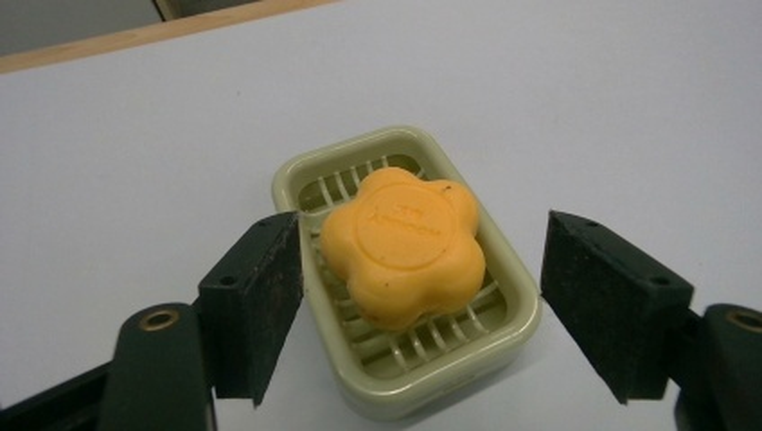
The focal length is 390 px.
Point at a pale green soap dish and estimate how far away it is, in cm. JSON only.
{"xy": [381, 388], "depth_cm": 13.3}
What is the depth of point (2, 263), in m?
0.201
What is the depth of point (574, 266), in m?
0.089
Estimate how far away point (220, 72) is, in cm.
28.6
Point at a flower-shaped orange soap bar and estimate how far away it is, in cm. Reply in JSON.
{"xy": [401, 246], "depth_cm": 14.1}
